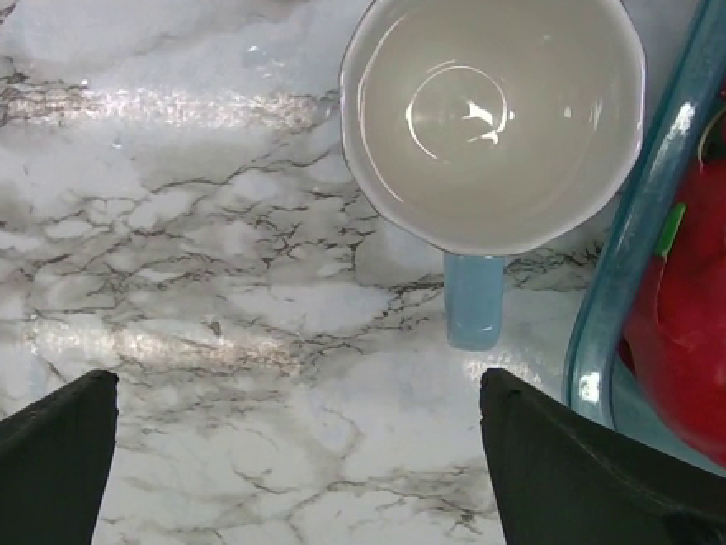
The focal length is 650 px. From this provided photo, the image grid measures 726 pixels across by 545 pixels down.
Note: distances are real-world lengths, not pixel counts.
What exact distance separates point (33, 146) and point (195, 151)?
80 millimetres

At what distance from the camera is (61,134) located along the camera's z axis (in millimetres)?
299

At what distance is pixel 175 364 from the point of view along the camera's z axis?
0.320m

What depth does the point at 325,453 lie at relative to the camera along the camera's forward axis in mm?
325

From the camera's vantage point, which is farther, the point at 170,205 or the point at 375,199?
the point at 170,205

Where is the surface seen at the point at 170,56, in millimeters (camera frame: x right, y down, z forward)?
(-87, -97, 289)

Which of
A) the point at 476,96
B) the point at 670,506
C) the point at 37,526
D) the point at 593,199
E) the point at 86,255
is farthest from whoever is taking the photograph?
the point at 86,255

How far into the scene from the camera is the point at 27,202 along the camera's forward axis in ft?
1.007

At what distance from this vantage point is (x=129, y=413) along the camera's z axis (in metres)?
0.327

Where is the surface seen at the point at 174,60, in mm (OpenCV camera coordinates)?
(-85, -95, 290)

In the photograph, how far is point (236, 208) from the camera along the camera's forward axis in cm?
30.2

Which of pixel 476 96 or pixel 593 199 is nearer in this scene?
pixel 593 199

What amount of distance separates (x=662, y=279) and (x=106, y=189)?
0.241 meters

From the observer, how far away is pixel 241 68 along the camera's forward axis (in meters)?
0.289

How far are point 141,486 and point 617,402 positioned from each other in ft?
0.806

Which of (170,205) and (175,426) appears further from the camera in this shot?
(175,426)

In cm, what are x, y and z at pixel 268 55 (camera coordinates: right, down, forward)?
(-4.2, -9.6, 28.7)

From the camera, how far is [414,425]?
319 millimetres

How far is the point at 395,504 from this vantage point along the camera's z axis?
329 mm

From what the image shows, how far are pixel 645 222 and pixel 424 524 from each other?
19.7 centimetres

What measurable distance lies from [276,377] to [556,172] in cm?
17.7

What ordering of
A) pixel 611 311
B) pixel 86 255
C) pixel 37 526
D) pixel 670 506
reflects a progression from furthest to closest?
pixel 86 255 → pixel 611 311 → pixel 37 526 → pixel 670 506

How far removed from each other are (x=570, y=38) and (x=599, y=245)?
0.129 meters
